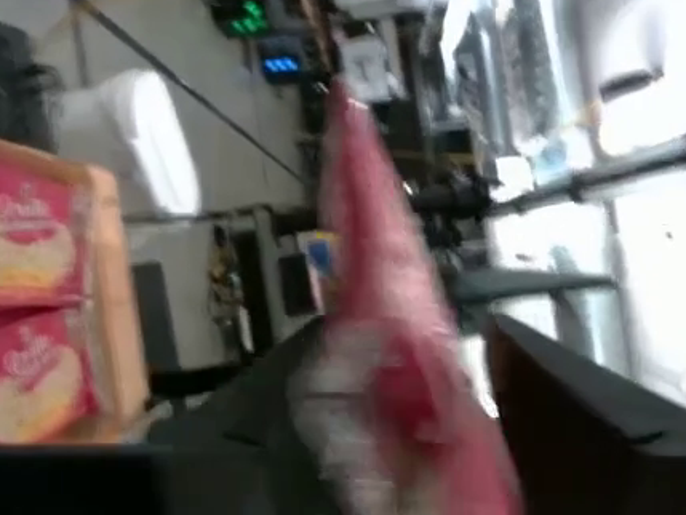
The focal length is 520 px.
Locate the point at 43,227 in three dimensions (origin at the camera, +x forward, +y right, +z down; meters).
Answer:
(0.425, -0.242, -0.024)

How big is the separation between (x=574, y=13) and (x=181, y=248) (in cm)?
356.7

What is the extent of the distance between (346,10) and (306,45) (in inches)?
22.23

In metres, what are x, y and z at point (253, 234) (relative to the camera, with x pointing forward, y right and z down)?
(0.900, -0.154, -0.040)

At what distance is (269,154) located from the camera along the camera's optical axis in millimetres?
5250

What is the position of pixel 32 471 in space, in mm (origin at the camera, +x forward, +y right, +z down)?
(36, -21, 14)

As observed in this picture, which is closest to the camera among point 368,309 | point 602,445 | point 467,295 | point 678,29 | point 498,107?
point 602,445

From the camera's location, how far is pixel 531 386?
80 mm

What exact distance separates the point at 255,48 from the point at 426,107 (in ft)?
6.305

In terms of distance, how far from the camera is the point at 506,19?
4.770 m

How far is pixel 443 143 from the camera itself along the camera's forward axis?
18.577 ft

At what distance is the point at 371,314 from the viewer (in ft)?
0.304

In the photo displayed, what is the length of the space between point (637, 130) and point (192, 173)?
3.160 meters

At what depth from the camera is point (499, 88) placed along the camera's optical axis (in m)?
4.923

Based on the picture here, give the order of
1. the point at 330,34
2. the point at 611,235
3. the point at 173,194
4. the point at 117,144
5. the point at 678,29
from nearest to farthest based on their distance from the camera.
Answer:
the point at 117,144 < the point at 173,194 < the point at 678,29 < the point at 611,235 < the point at 330,34

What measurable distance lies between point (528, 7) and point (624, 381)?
5.046 meters

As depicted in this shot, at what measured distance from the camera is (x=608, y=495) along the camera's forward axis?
61mm

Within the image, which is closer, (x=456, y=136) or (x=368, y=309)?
(x=368, y=309)

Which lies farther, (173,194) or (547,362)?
(173,194)

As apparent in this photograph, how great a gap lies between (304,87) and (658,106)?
3.784m

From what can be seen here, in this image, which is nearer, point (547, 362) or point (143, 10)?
point (547, 362)

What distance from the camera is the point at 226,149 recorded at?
4.179 metres

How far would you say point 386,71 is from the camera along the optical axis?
5734 mm
